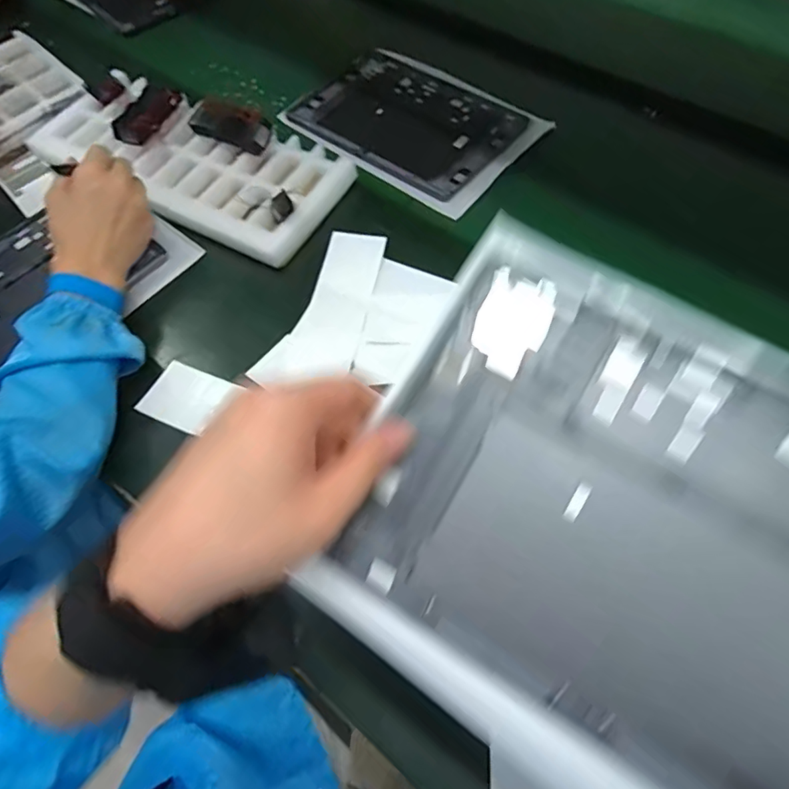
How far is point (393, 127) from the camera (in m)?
0.64
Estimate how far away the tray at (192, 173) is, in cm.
57.6
